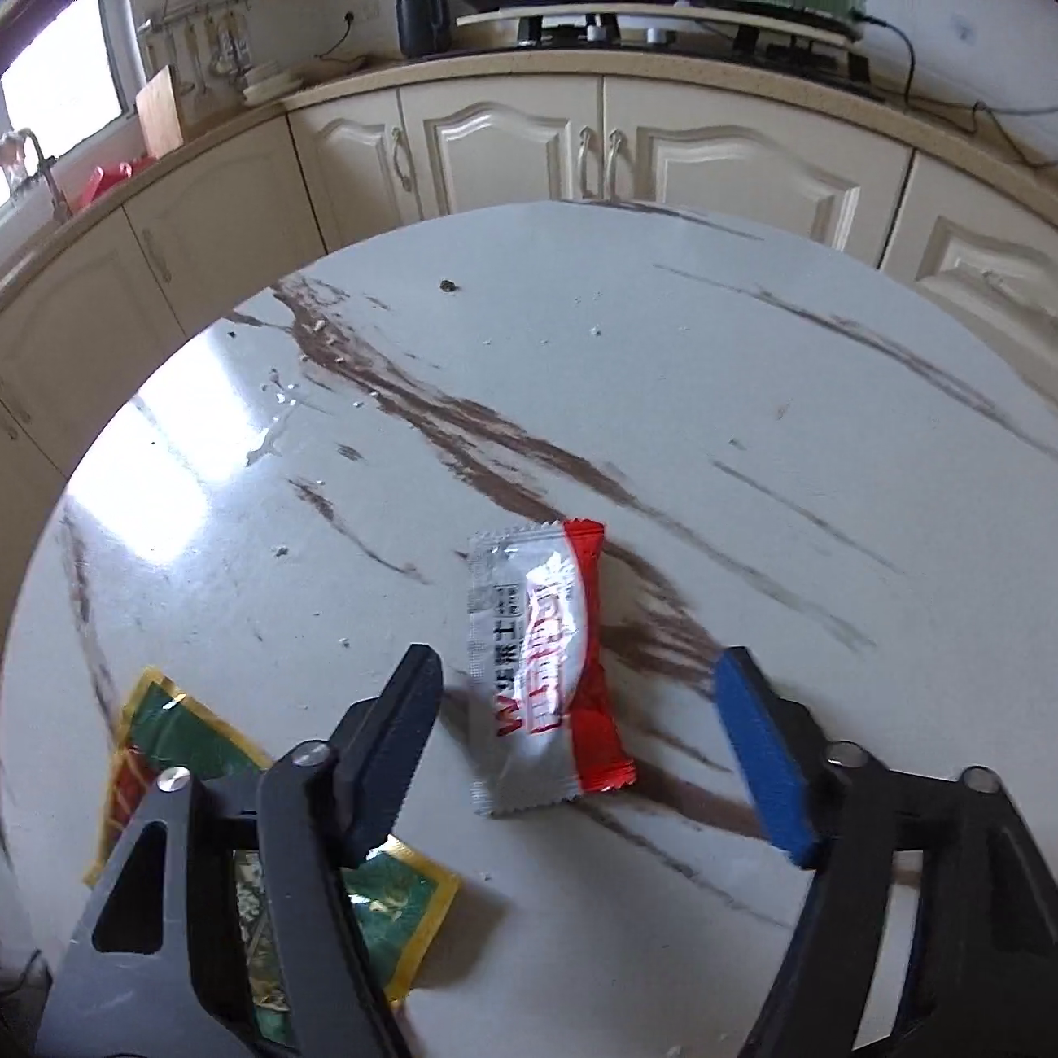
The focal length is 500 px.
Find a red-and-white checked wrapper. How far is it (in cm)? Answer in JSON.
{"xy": [544, 740], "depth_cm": 11.1}
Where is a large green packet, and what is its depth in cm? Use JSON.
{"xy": [399, 890], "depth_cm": 9.0}
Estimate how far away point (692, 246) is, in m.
0.246
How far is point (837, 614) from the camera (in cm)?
13.1
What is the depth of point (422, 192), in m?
0.780
